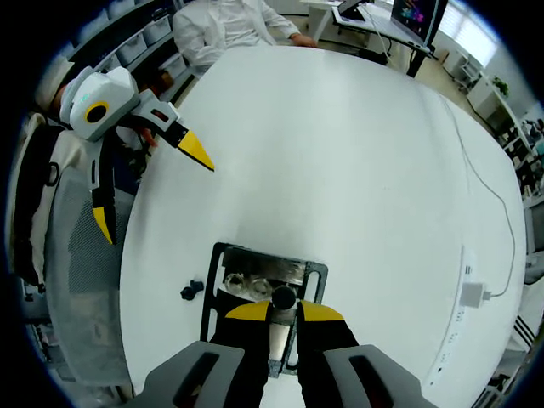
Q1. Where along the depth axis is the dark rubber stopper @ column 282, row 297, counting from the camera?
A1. Maybe 13 centimeters.

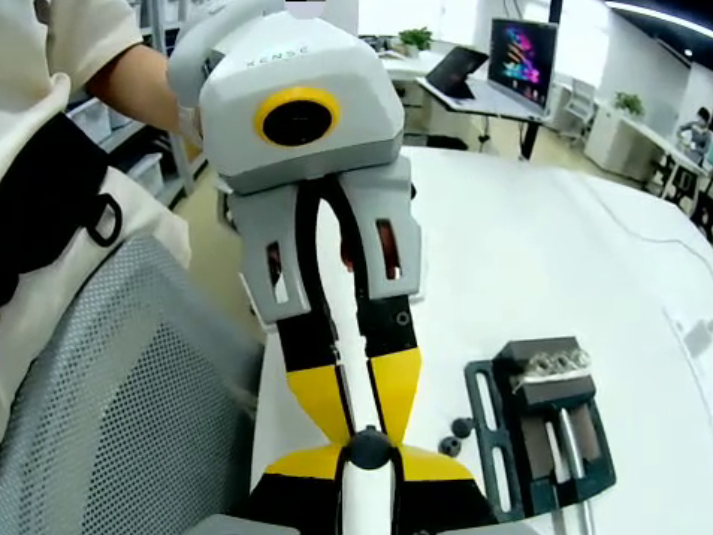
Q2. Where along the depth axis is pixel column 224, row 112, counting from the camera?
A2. Maybe 8 centimeters.

